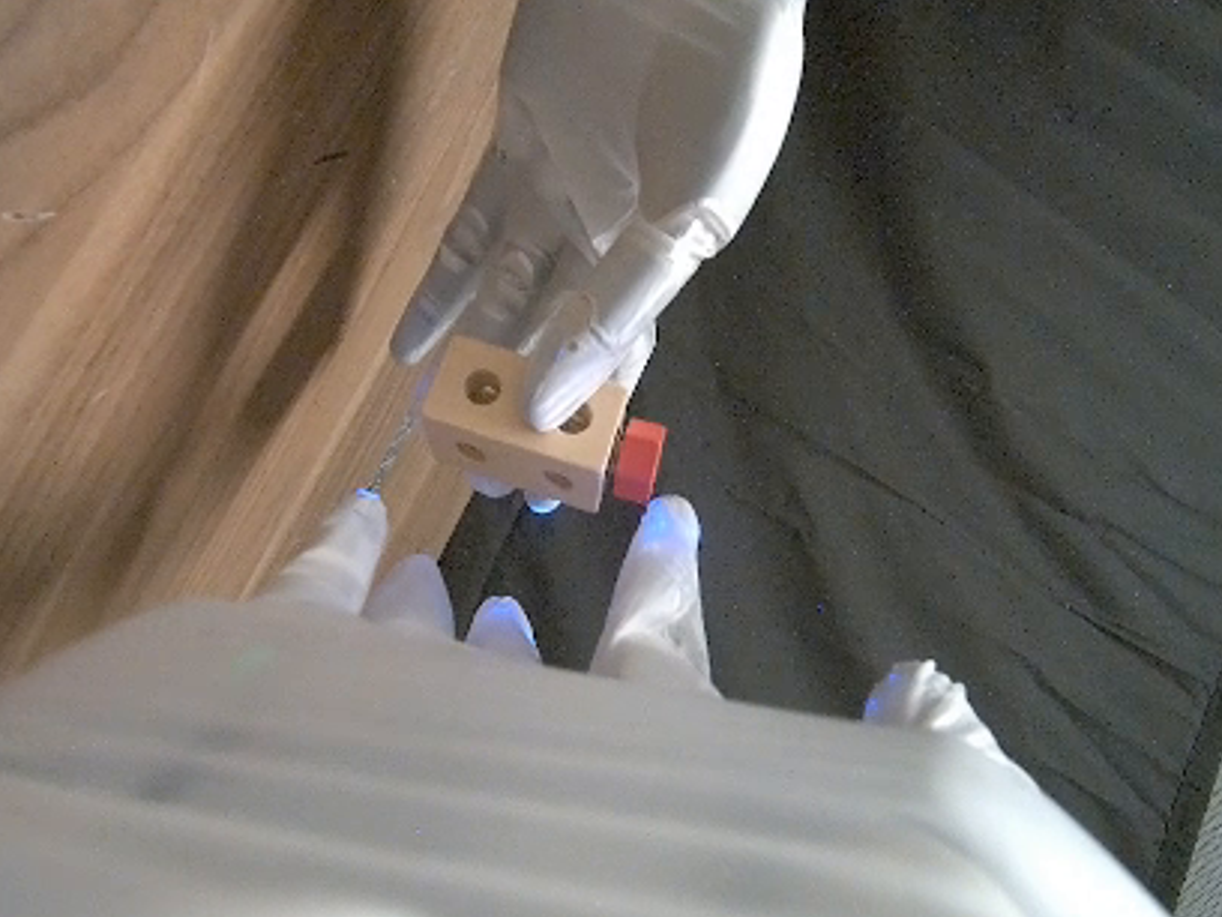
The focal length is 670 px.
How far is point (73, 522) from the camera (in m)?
0.21
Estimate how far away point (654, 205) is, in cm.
19.1
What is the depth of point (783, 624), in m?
0.70
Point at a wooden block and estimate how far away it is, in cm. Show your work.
Position in the image: (507, 418)
Edge pixels: (426, 397), (609, 453)
Span in pixels = √((609 - 426)² + (453 - 397)²) = 191 px
True span ≈ 5.4 cm
Depth = focal length · true span / span in pixels = 670 · 5.4 / 191 = 18.9 cm
